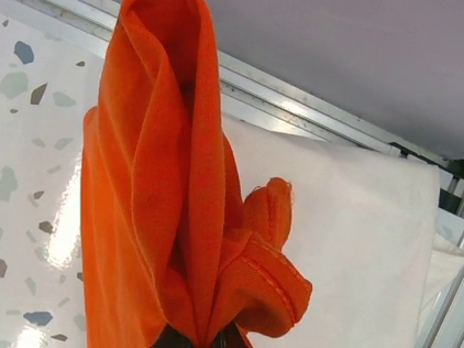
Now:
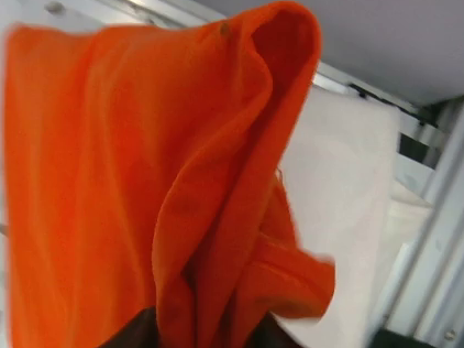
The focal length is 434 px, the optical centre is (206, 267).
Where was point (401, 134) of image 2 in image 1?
[440, 190]
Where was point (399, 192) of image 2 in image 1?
[439, 242]
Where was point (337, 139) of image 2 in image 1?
[385, 196]
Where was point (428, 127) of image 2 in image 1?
[461, 181]
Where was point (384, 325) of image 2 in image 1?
out of view
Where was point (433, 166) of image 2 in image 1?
out of view
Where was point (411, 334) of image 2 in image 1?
out of view
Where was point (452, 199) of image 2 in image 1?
out of view
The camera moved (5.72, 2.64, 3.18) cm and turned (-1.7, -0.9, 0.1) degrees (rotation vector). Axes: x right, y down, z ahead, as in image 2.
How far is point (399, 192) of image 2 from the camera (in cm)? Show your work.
In image 1: (439, 242)
Lens distortion: small
With the camera's turn undone = (439, 242) rotated by (1.7, 0.9, -0.1) degrees = (448, 228)
Shift in x = 448 - 399 = 49 px
Pixels from centre = 448 - 206 = 242 px
Depth = (focal length * move right - pixels from centre * move ahead) / shift = (434 * 5.72 - 242 * 3.18) / 49 = (2482.48 - 769.56) / 49 = 1712.92 / 49 = 35.0 cm
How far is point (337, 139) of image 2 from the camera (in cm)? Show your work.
In image 1: (385, 196)
Lens distortion: small
With the camera's turn undone = (385, 196) rotated by (1.7, 0.9, -0.1) degrees = (394, 182)
Shift in x = 394 - 337 = 57 px
Pixels from centre = 394 - 206 = 188 px
Depth = (focal length * move right - pixels from centre * move ahead) / shift = (434 * 5.72 - 188 * 3.18) / 57 = (2482.48 - 597.84) / 57 = 1884.64 / 57 = 33.1 cm
